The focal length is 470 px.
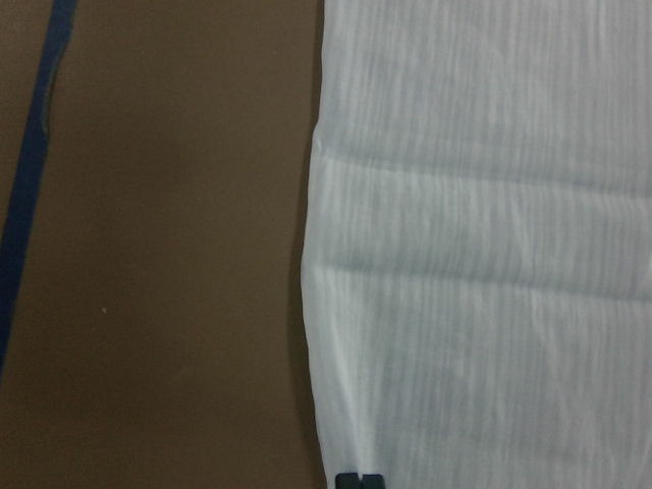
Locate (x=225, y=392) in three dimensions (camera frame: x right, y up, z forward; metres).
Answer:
(-0.036, -0.052, 0.169)

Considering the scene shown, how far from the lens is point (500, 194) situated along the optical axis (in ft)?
0.614

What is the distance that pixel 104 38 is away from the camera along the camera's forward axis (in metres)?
0.191

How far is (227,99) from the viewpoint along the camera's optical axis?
189 mm

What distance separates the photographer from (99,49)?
0.190 m

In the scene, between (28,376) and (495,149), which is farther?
(495,149)

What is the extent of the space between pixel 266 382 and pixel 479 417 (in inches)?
3.08

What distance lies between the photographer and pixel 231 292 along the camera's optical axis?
6.91 inches

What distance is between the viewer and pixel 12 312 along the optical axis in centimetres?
17.1

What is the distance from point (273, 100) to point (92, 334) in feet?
0.367

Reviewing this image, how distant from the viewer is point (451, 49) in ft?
0.646

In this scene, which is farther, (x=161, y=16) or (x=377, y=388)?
(x=161, y=16)

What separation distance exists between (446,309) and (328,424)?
2.38 inches

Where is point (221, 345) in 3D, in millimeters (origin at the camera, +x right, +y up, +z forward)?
(-38, -36, 172)

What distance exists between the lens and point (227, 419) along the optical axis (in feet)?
0.551

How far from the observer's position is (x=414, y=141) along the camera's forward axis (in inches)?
7.44

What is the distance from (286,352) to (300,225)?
0.048 meters

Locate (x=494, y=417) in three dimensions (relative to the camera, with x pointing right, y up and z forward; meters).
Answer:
(0.061, -0.062, 0.172)

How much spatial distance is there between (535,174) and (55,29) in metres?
0.202

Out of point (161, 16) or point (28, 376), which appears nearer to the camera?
point (28, 376)

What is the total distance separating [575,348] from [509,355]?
1.00 inches
